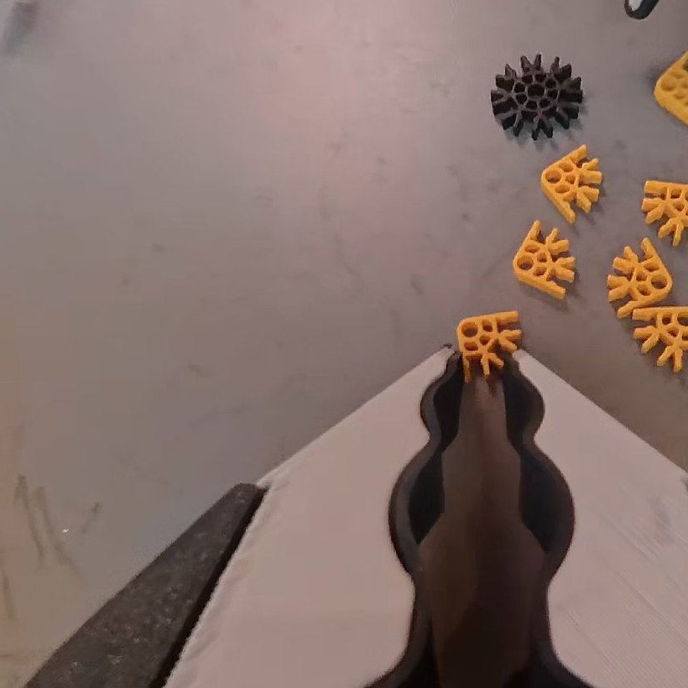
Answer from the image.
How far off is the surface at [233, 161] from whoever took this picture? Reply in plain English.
From the viewpoint of this photo, the surface at [233, 161] is 193 mm away.
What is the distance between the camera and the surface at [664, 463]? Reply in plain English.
Along the camera's viewing axis, the surface at [664, 463] is 92 mm out.
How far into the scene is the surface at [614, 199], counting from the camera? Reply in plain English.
Relative to the camera, the surface at [614, 199] sits at a depth of 160 mm.
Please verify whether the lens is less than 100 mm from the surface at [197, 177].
No
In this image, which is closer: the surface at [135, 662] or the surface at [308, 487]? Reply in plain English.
Of the surface at [135, 662] and the surface at [308, 487], nearest the camera position is the surface at [135, 662].
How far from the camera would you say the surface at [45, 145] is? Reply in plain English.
The surface at [45, 145] has a depth from the camera of 209 mm.
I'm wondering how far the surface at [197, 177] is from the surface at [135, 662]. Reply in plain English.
Straight-line distance, the surface at [135, 662] to the surface at [197, 177]: 142 mm.
